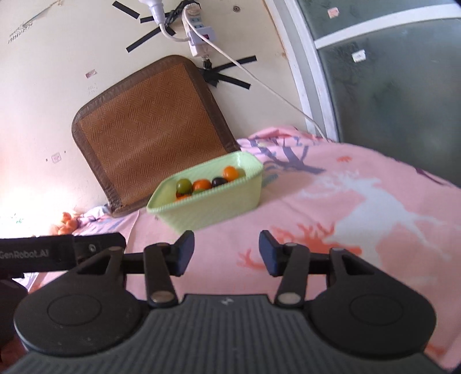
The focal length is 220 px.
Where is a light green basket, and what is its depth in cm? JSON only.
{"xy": [221, 203], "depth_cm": 27.2}
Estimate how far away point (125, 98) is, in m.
0.476
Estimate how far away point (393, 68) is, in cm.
26.5
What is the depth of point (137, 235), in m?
0.333
